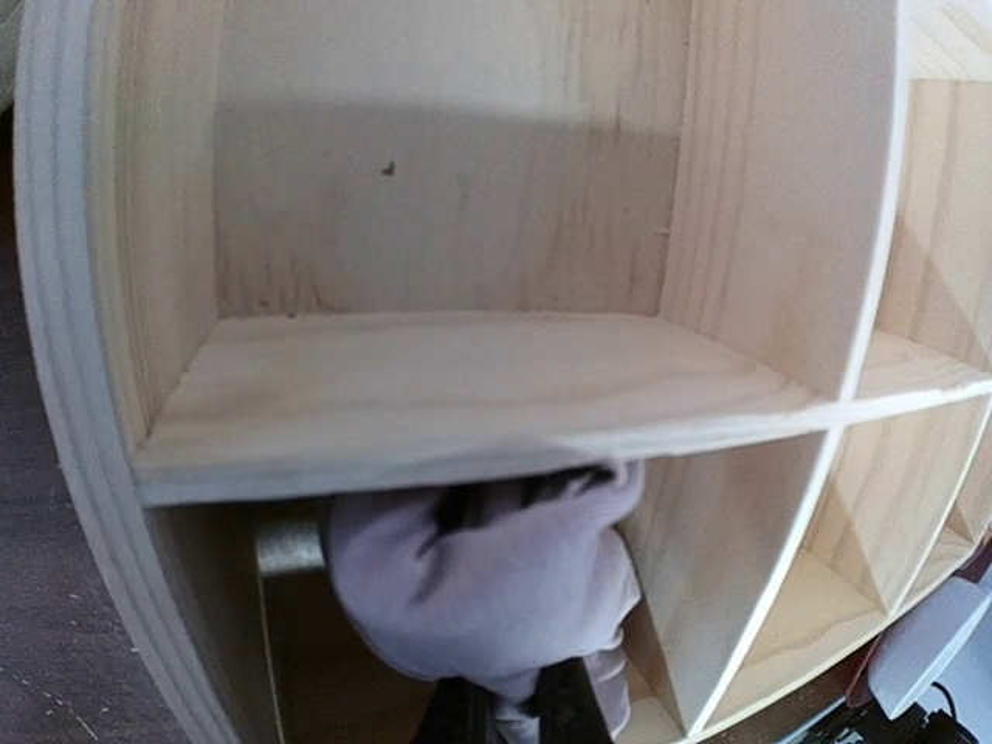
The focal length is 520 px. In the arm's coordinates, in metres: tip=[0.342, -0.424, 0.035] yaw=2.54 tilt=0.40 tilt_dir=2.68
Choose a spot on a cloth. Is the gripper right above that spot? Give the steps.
Cloth: at (484, 585)
Spot straight below the gripper: (475, 578)
Error right in the image ~ -0.011 m
Error up in the image ~ 0.039 m
Image right, in the arm's axes = (cos(yaw), sin(yaw)) = (cos(2.54), sin(2.54)) = (-0.824, 0.566)
Image up, in the arm's axes = (-sin(yaw), cos(yaw)) = (-0.566, -0.824)
Move = error right * image right + error up * image up = -0.011 * (-0.824, 0.566) + 0.039 * (-0.566, -0.824) = (-0.013, -0.038) m
Goal = tip + move = (0.342, -0.424) + (-0.013, -0.038) = (0.329, -0.462) m
Length of the move = sqrt((-0.013)**2 + (-0.038)**2) = 0.040 m
Lined up (within 0.02 m)? 0.040 >= 0.02, so no
